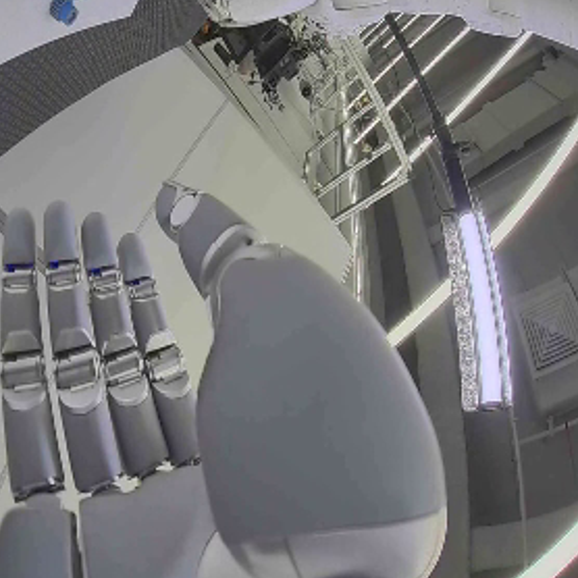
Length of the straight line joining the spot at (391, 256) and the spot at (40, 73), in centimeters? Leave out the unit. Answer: 254.7
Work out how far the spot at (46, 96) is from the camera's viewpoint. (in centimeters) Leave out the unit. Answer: 21.2
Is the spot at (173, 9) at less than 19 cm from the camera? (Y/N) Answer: N
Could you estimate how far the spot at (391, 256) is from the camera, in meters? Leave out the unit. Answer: 2.441
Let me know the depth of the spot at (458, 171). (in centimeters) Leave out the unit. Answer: 61.9
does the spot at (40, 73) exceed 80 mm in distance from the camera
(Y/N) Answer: Y
